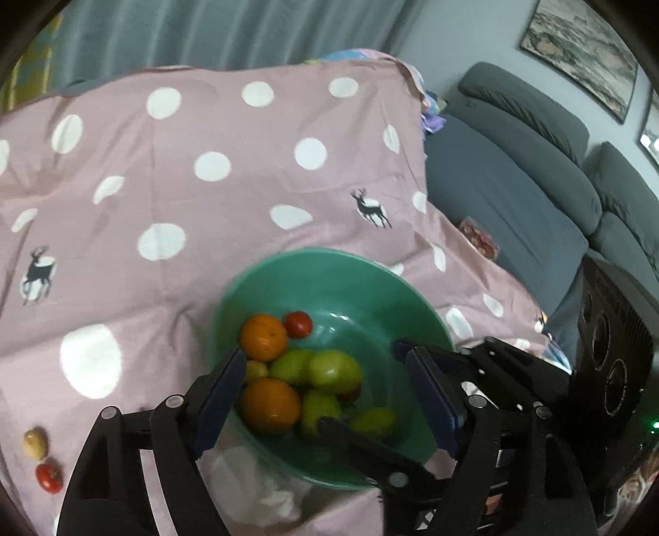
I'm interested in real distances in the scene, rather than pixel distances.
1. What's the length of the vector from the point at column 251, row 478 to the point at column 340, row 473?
Approximately 0.062 meters.
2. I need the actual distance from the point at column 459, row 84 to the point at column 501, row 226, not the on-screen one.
Approximately 0.632 meters.
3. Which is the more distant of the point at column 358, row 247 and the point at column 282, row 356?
The point at column 358, row 247.
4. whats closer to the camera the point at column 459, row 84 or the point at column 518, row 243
The point at column 518, row 243.
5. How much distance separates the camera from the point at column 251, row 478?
Approximately 0.129 meters.
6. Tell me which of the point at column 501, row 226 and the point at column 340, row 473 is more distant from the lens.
The point at column 501, row 226.
